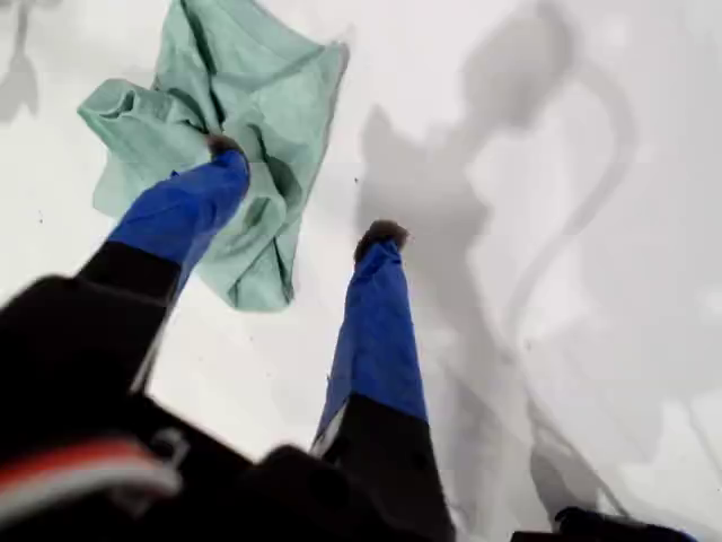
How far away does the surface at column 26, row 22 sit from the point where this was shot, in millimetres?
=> Somewhere near 419 mm.
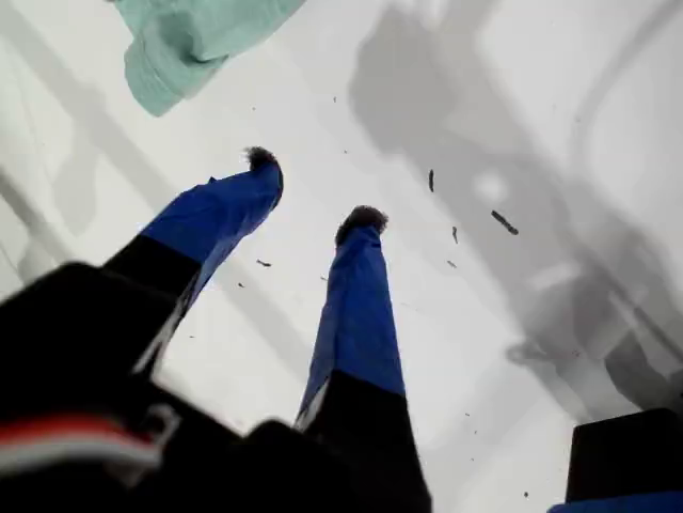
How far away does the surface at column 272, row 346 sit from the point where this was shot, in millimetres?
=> Somewhere near 351 mm.
